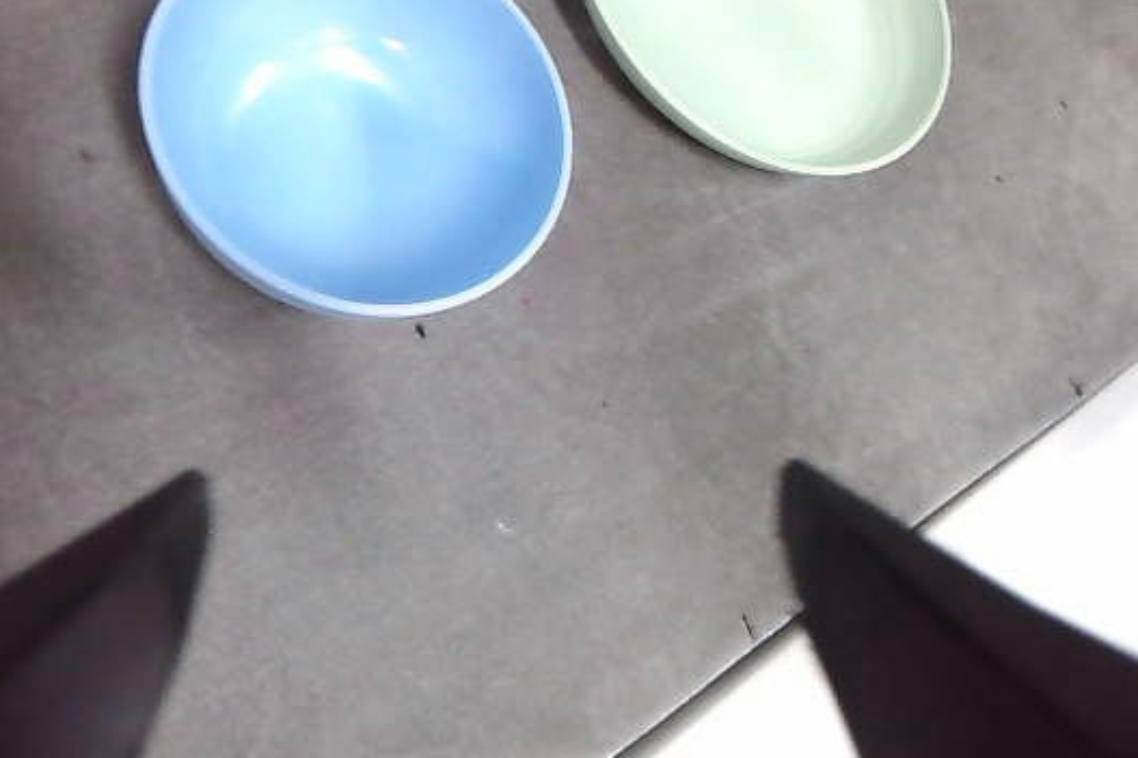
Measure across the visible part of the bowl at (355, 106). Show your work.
Real size ≈ 13.9 cm
Opposite edges: (141, 115), (569, 115)
Size in pixels = 569 - 141 = 428 px
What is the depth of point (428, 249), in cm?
33.6
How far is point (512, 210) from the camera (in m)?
0.334
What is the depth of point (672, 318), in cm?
38.7
